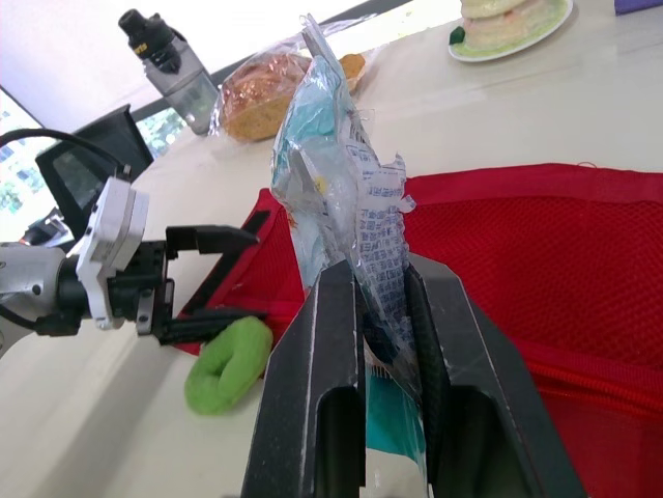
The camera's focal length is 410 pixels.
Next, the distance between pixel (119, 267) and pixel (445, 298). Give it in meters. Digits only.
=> 0.251
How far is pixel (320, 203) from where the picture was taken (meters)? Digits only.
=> 0.088
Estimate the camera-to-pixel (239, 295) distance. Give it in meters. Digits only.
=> 0.332
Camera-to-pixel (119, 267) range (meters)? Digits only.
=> 0.264
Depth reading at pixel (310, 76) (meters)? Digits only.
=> 0.098
